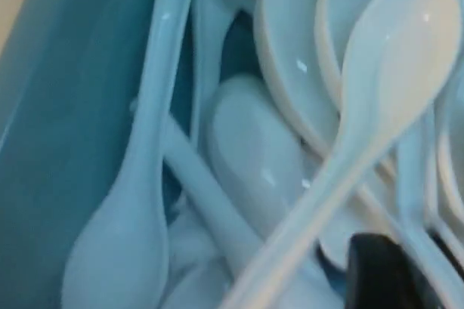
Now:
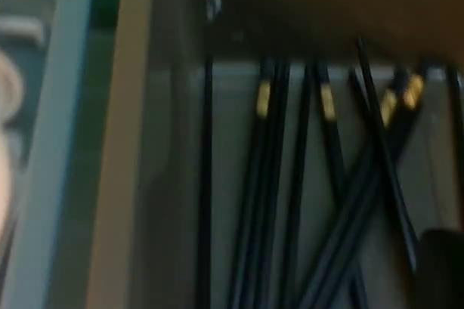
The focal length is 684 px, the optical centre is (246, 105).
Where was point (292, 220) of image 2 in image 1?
out of view
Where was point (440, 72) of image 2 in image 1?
out of view
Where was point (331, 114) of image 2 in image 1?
out of view
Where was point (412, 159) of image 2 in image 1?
out of view
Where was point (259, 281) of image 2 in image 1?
out of view
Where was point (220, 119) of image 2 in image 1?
out of view
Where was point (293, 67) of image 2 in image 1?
out of view
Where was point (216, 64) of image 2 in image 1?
out of view
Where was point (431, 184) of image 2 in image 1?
out of view
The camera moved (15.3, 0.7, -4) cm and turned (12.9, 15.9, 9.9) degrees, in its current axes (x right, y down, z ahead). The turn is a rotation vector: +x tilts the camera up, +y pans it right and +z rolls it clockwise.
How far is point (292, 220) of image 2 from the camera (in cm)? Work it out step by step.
Match in image 1: out of view, so can't triangulate
Estimated depth ≈ 32.5 cm
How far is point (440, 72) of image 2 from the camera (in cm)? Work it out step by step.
Match in image 1: out of view, so can't triangulate
Estimated depth ≈ 37.7 cm
